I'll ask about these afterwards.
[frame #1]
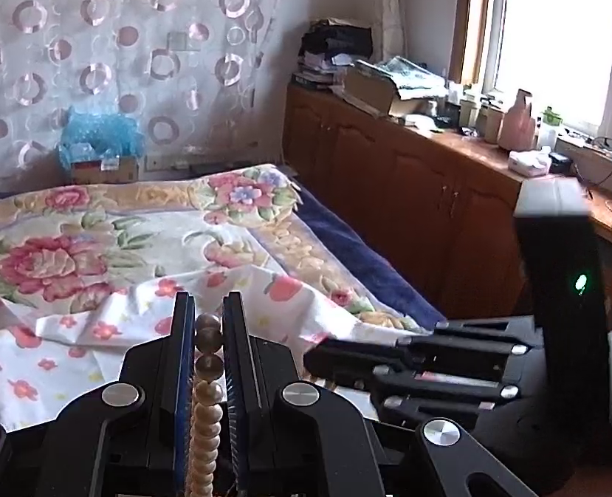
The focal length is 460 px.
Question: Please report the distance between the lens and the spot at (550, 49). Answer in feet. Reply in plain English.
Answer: Estimated at 5.4 ft.

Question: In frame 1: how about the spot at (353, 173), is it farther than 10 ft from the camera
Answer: No.

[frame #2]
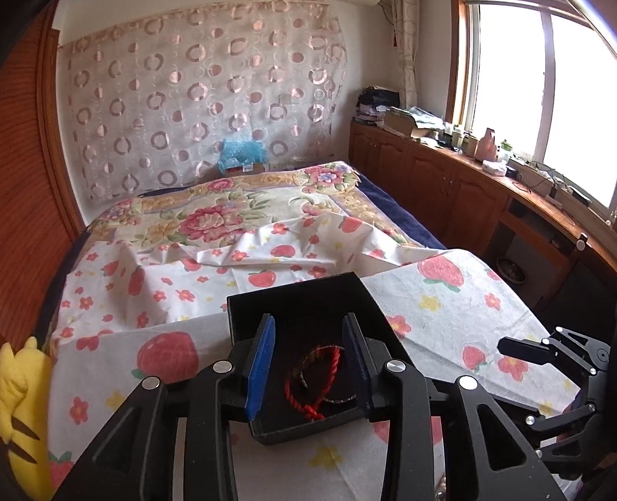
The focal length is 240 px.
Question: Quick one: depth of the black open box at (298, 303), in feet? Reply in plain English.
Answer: The black open box at (298, 303) sits about 0.8 ft away.

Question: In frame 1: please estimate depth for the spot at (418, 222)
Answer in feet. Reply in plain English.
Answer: Close to 5.7 ft.

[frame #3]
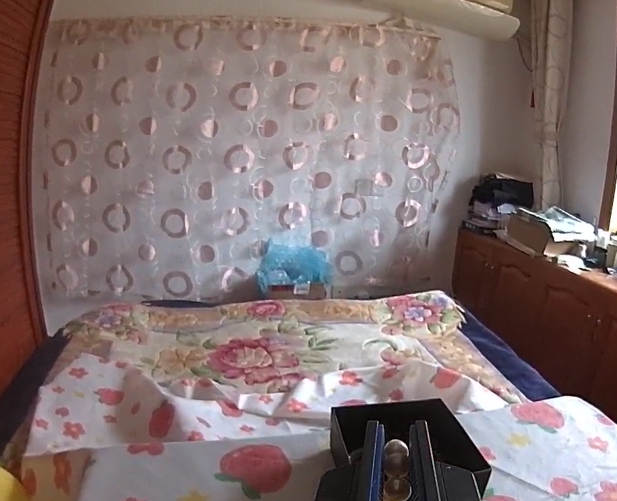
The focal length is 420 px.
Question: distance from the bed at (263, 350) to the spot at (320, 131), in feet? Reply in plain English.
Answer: I'd say 4.3 ft.

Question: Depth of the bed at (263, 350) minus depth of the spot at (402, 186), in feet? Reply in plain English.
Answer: Just about -3.3 ft.

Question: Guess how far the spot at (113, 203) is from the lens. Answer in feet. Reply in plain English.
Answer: It's about 6.6 ft away.

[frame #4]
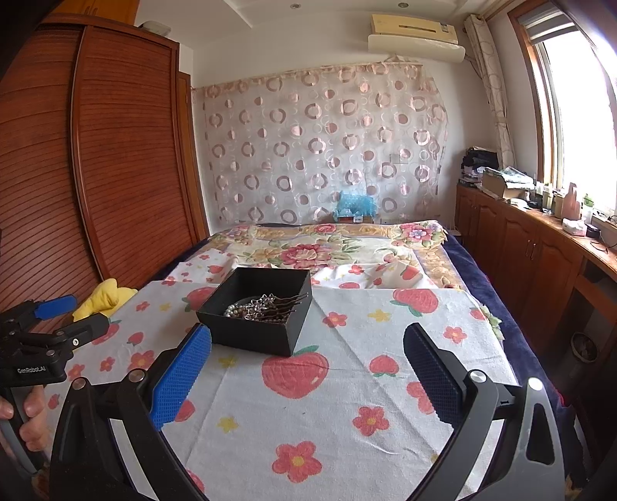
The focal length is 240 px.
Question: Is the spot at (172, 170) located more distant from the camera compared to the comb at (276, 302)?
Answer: Yes.

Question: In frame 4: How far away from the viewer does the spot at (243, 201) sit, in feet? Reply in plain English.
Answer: 7.4 ft, roughly.

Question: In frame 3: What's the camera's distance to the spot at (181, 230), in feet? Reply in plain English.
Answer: Close to 7.0 ft.

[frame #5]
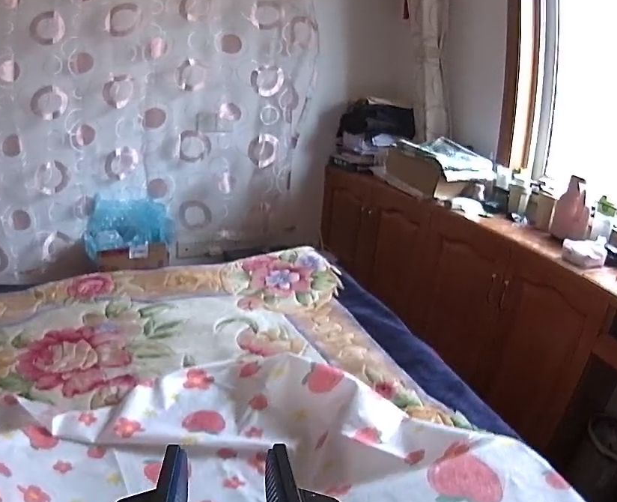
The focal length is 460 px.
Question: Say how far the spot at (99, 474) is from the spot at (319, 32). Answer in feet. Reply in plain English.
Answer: Roughly 6.9 ft.

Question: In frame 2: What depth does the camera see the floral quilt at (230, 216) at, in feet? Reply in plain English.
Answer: 3.2 ft or so.

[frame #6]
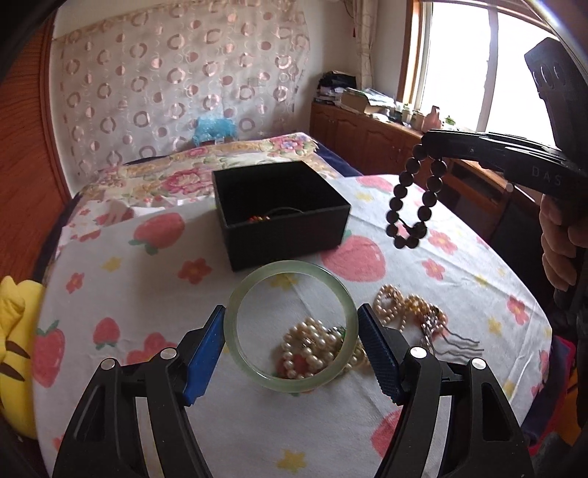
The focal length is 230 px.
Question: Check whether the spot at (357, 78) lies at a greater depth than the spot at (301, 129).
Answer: No.

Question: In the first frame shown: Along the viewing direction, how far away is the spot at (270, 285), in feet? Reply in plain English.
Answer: That's 3.1 ft.

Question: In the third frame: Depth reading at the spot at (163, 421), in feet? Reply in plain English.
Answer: Roughly 2.4 ft from the viewpoint.

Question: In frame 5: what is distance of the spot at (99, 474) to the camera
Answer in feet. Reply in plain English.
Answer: Close to 2.0 ft.

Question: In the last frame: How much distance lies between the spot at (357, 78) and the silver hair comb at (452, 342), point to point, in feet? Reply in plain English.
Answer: approx 7.6 ft

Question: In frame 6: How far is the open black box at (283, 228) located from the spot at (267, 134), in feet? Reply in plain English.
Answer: Straight line: 6.9 ft.

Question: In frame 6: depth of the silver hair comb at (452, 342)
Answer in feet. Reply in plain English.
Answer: It's about 0.6 ft away.

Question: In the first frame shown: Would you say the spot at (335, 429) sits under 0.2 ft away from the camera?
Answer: No.

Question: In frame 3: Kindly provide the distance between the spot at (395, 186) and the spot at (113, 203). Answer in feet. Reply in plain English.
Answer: Somewhere around 5.0 ft.

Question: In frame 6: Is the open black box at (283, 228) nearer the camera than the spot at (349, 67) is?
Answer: Yes.

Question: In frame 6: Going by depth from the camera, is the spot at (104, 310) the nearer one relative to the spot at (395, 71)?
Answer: Yes.

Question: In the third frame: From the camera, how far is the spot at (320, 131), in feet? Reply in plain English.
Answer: It's 7.1 ft away.

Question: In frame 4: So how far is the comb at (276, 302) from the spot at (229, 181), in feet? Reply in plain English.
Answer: 7.0 ft or so.

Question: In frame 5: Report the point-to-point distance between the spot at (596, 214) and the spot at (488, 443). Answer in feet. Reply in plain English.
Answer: approx 4.5 ft

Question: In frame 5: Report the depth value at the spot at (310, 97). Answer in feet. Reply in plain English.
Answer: It's 7.1 ft away.

